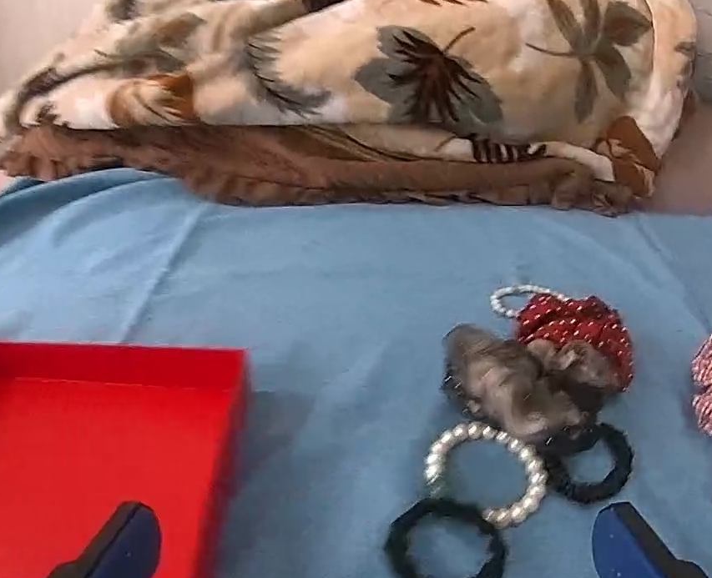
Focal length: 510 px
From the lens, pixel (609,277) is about 42.0 cm away.
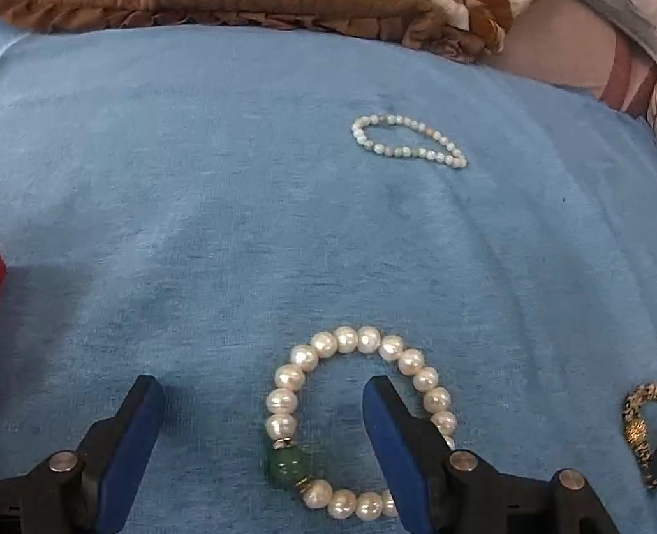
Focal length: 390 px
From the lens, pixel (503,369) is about 15.4 cm away.
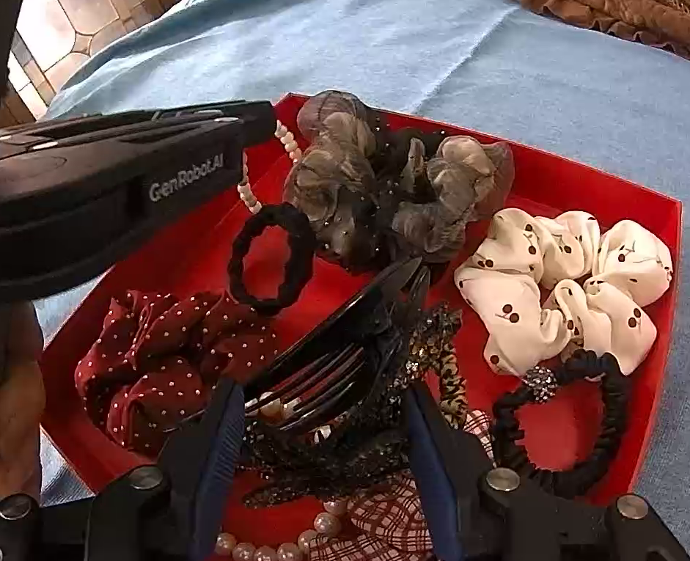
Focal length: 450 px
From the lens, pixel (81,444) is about 17.6 cm away.
